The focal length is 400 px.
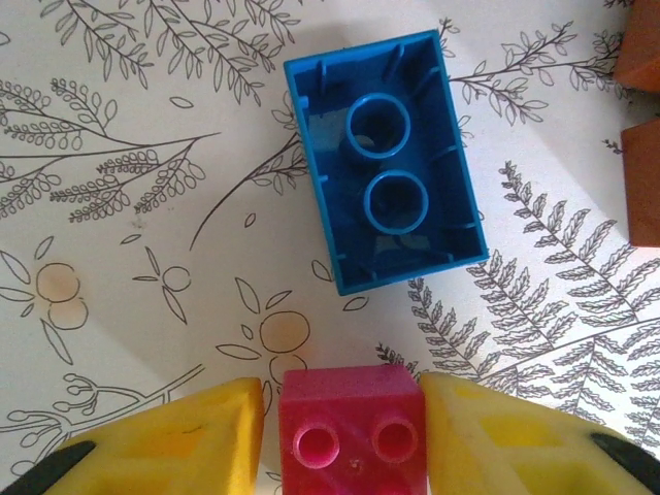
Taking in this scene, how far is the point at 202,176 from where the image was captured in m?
0.101

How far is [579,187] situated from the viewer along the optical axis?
106 millimetres

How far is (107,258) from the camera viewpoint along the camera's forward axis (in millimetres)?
100

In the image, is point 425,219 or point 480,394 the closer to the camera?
point 480,394

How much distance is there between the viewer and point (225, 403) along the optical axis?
3.04 inches

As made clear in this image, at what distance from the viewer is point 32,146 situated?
0.322 feet

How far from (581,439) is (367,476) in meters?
0.042

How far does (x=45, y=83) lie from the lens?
98 millimetres

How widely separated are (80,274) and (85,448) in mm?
51

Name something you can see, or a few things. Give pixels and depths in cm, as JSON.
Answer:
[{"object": "pink brick", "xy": [351, 442], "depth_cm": 8.2}, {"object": "worktop", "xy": [145, 268], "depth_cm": 10.1}]

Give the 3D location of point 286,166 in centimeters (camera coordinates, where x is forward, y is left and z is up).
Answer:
(10.2, 1.2, 2.1)

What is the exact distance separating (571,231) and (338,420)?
7.8 centimetres

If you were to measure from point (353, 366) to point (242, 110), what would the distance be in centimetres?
7.1

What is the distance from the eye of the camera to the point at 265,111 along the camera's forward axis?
3.98 inches

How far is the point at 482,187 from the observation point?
0.105 m

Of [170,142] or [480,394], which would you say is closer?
[480,394]

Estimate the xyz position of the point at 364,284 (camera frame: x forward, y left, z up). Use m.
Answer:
(0.081, -0.006, -0.007)
